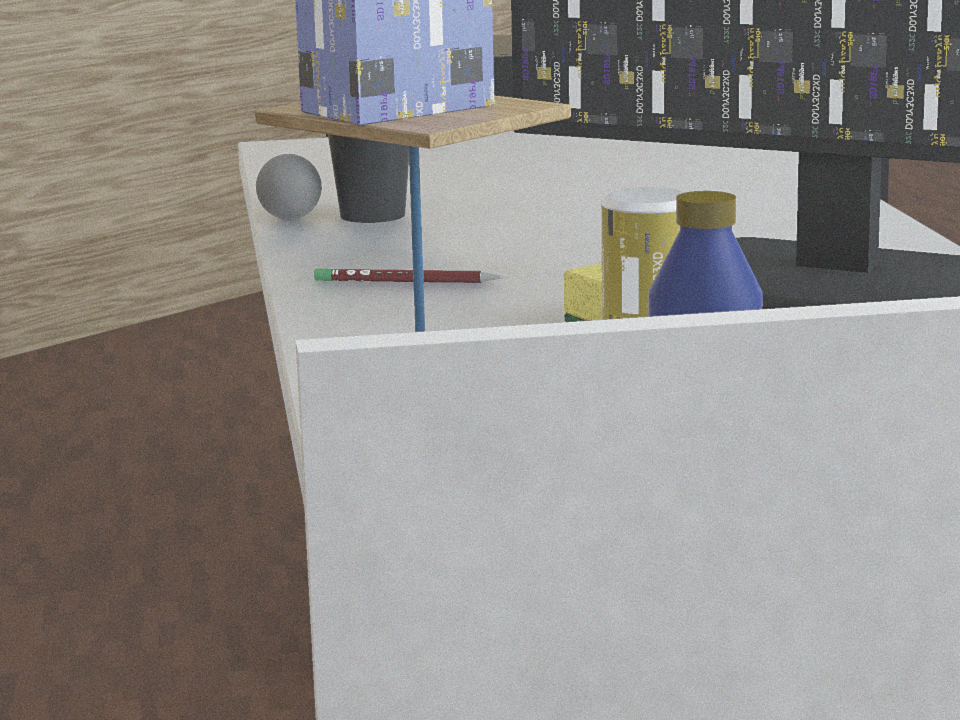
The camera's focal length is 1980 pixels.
[request] In terms of distance to the camera, which is greater: pixel x=135, y=667 or pixel x=623, y=167?
[reply] Pixel x=135, y=667.
[request] From this vantage point, how far off is the ball at x=288, y=186?
[reply] 5.5 feet.
[request] How far back from the lens is the pen at x=403, y=275?
[reply] 4.9 feet.
